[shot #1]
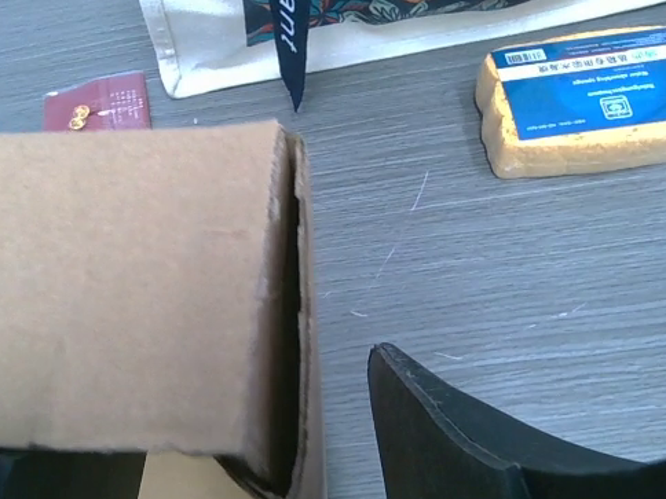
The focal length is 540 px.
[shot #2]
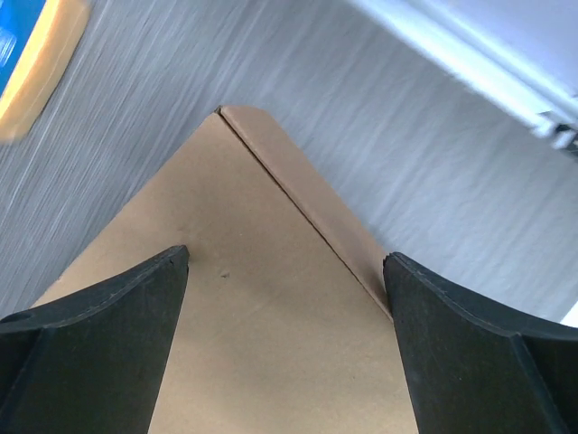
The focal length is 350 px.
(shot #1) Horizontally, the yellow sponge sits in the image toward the right.
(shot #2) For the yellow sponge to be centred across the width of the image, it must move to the right.
